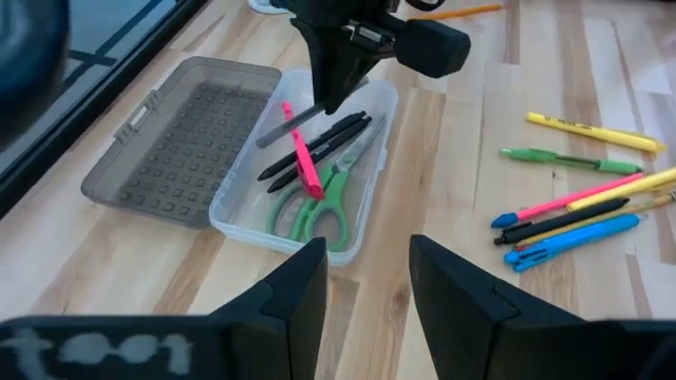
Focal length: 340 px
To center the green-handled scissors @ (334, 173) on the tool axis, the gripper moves 0.017 meters left and 0.044 meters down.
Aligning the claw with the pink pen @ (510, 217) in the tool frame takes 0.147 meters right and 0.073 meters down.
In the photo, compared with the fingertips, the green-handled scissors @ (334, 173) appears higher.
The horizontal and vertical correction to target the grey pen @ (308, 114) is 0.040 meters left and 0.016 meters up.
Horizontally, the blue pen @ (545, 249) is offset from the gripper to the right.
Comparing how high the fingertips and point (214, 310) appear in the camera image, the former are higher.
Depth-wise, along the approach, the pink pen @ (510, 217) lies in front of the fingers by 0.193 meters.
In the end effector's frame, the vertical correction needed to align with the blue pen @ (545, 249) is 0.091 meters down.
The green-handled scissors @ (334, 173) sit 0.240 meters from the gripper's fingertips.
